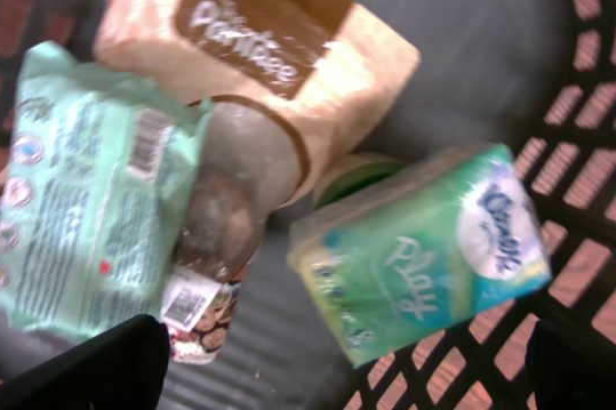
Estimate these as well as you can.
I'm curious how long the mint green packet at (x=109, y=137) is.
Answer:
It comes to about 11.9 cm.
